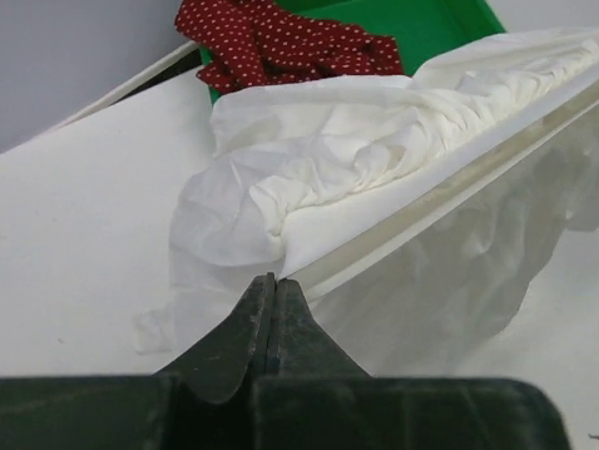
Along the viewing direction, how far away is the point at <65, 28> (inches)?
approximately 23.0 in
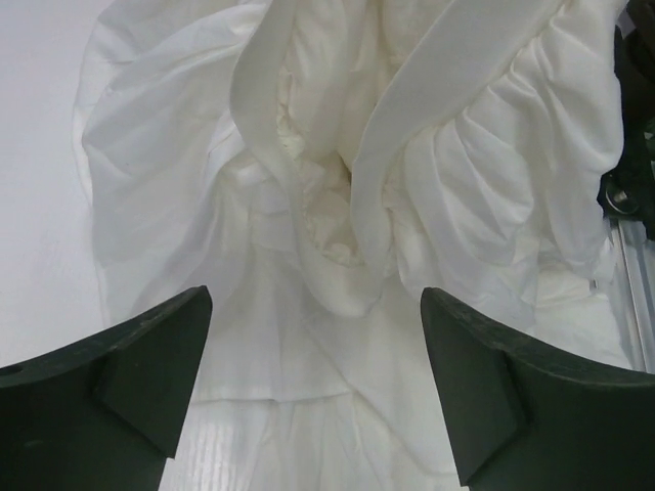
Along the viewing direction, how far away is the point at <119, 195> (inches)?
approximately 8.1 in
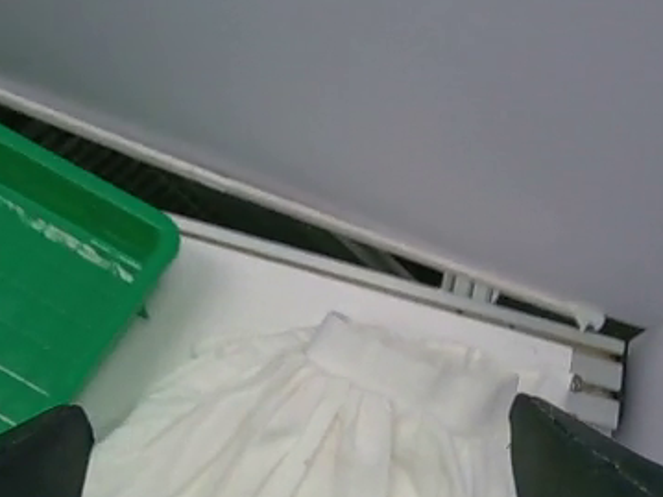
Along the viewing direction, how far away is the point at <298, 281> (inches)?
approximately 20.7 in
